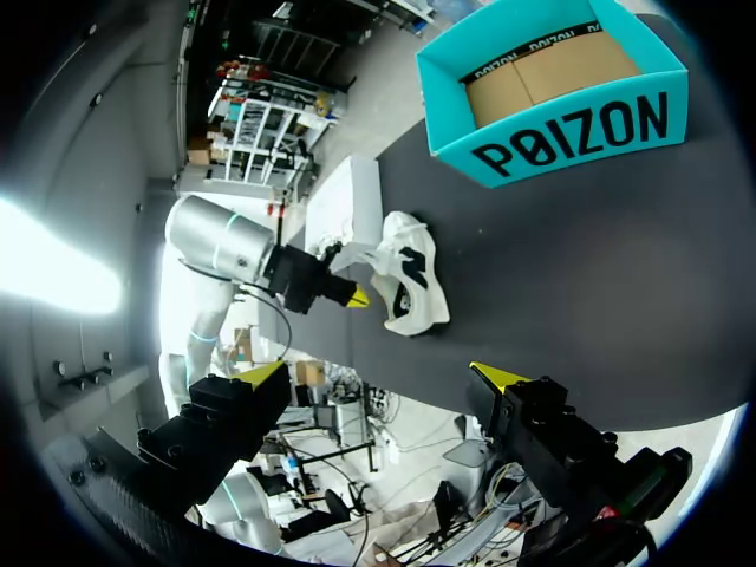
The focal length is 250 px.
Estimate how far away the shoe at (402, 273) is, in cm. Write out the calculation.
Actual span: about 13.7 cm
Endpoints: (371, 284), (434, 263)
Apparent span = sqrt((434 - 371)^2 + (284 - 263)^2) = 66 px
Depth = focal length * actual span / apparent span = 250 * 13.7 / 66 = 51.9 cm
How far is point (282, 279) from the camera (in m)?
0.381
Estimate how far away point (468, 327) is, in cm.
44.5
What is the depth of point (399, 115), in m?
1.945
